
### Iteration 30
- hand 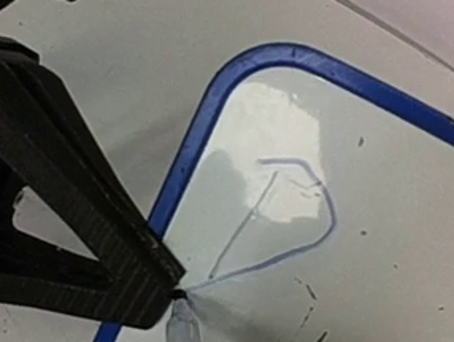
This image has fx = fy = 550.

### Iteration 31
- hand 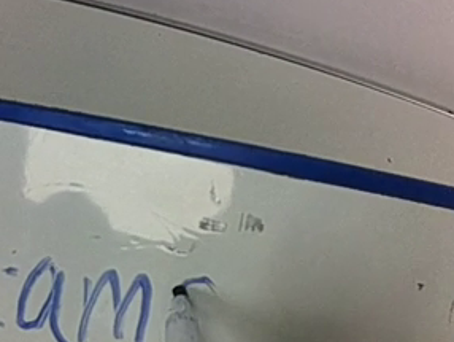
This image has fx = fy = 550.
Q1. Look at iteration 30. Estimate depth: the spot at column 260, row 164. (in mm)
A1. About 125 mm


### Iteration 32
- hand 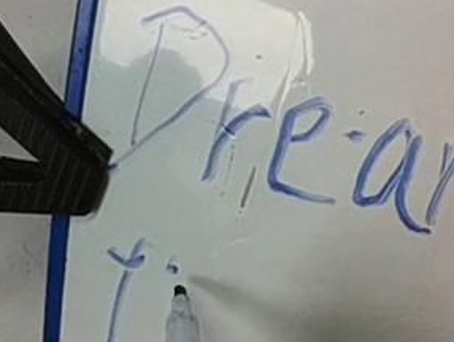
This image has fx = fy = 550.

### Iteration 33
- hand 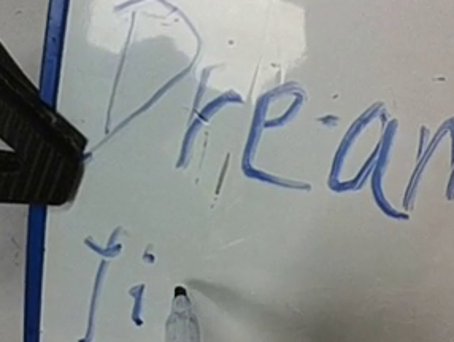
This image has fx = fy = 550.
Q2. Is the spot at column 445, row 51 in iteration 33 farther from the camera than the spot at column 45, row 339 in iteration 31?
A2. No

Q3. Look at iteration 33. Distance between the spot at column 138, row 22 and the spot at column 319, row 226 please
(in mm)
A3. About 69 mm

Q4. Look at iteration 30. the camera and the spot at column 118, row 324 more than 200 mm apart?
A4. No

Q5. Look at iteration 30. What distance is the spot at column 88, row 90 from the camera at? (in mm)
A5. About 401 mm

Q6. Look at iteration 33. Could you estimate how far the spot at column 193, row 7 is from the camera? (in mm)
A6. About 130 mm

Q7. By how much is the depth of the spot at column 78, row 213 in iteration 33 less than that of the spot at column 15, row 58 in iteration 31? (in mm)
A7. 385 mm

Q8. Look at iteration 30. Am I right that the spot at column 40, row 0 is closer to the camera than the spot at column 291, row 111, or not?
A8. No

